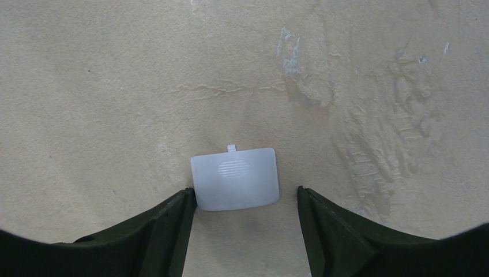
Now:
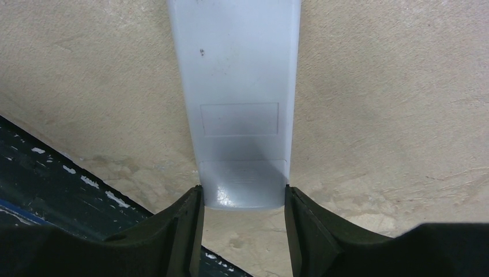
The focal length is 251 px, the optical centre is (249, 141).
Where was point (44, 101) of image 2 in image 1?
out of view
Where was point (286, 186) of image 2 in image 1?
on the gripper
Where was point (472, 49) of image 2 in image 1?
[91, 182]
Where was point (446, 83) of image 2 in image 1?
[82, 206]
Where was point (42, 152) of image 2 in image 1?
out of view
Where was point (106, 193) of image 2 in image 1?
out of view
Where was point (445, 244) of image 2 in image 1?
on the gripper
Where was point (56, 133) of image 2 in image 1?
out of view
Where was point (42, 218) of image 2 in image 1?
out of view
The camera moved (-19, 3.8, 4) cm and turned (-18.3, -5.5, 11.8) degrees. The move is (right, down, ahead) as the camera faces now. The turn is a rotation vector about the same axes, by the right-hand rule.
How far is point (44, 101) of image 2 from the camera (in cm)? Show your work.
Same point in image 1: out of view, so can't triangulate
Estimated depth ≈ 13.9 cm
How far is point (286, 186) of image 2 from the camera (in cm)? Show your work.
Same point in image 1: it moves with the camera, so can't triangulate
Estimated depth ≈ 13.9 cm
